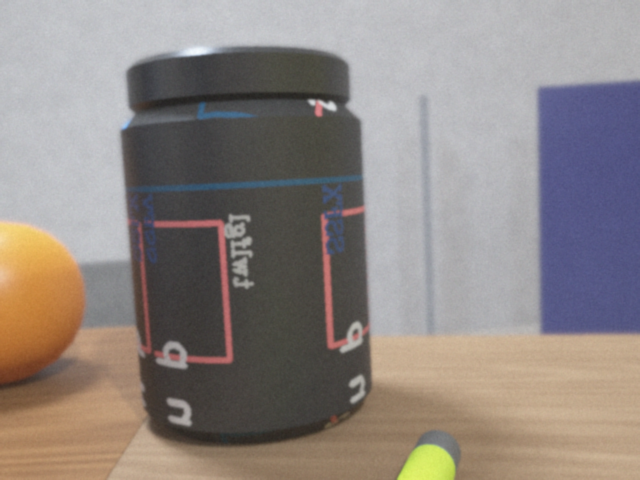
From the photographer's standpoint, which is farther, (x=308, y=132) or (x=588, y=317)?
(x=588, y=317)

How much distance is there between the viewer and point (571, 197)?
2.788 metres

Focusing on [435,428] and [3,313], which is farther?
[3,313]

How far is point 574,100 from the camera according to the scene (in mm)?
2741

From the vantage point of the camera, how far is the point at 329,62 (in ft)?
0.640

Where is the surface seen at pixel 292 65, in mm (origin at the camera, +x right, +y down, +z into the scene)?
(-8, -50, 186)

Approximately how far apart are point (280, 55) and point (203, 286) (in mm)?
69

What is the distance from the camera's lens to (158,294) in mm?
193

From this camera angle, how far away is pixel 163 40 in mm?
3380

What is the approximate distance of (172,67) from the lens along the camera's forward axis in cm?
18.4

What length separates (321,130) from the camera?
0.189 meters

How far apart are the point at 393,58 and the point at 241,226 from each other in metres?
3.684

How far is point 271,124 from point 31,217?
11.295 feet

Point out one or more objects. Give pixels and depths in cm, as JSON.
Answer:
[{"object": "jar", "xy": [247, 241], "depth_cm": 18.3}]

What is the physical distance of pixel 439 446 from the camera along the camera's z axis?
0.162 meters

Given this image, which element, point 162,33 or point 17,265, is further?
point 162,33

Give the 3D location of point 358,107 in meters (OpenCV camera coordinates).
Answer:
(0.216, -0.745, 3.671)

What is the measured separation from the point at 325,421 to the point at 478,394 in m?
0.062
